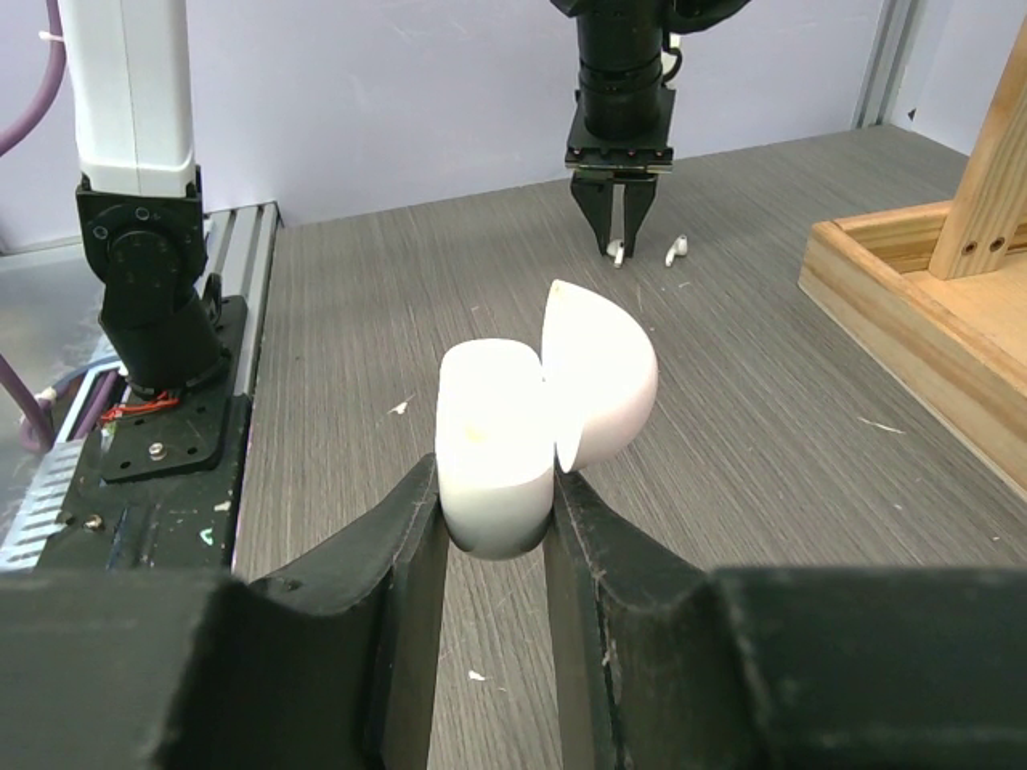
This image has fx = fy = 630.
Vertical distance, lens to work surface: 10.6 inches
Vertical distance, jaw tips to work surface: 6.3 inches
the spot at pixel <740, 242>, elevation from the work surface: 0.0 inches
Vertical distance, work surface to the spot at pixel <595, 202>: 2.3 inches
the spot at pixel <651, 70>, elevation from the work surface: 6.0 inches
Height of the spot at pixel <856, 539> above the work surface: 0.0 inches
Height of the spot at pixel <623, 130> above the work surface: 4.3 inches
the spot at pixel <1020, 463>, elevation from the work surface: 0.7 inches
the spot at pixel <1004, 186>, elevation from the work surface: 2.9 inches
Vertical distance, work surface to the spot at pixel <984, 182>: 3.1 inches
